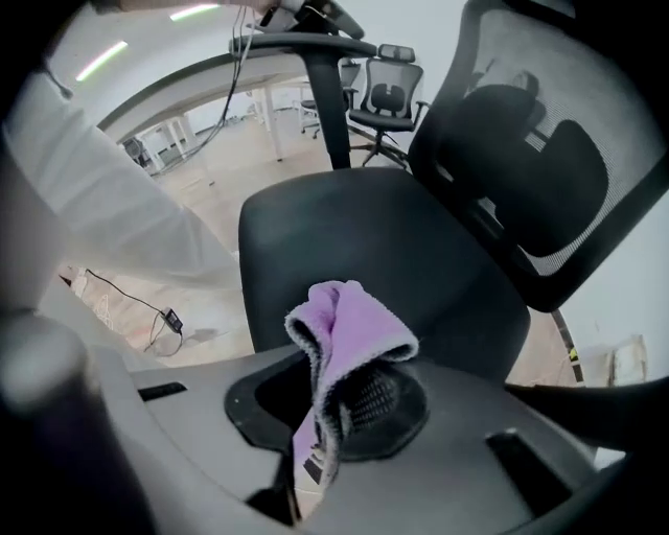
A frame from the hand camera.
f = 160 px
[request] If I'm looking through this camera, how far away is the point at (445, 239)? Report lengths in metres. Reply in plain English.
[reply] The point at (445, 239) lies at roughly 0.259 m from the camera.
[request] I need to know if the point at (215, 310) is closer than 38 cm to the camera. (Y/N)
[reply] N.
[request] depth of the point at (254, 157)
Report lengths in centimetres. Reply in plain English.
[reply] The camera is separated from the point at (254, 157) by 142.7 cm.
